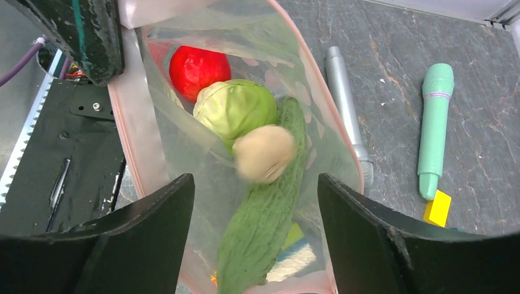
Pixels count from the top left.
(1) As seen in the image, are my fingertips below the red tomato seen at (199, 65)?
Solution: Yes
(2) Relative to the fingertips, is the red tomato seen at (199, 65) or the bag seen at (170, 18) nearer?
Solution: The bag
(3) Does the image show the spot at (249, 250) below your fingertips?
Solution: Yes
